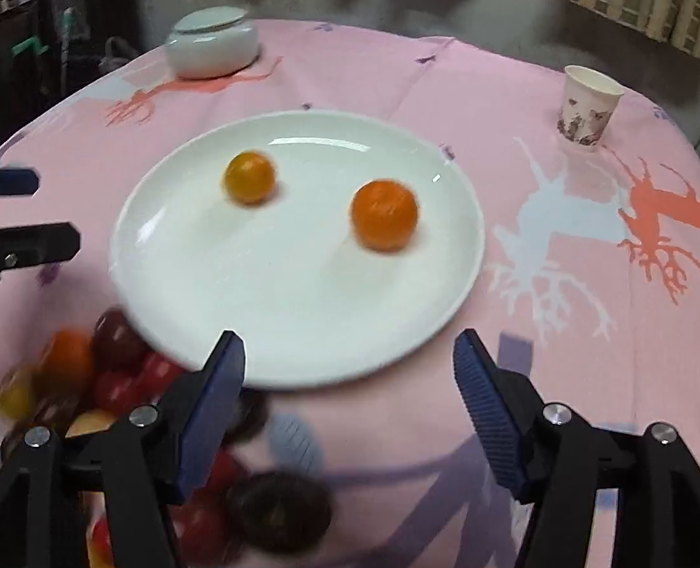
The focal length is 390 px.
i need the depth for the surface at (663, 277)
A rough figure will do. about 25 cm
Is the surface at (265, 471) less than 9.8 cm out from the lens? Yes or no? no
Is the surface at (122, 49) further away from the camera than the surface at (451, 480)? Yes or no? yes
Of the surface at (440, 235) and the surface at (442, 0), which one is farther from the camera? the surface at (442, 0)
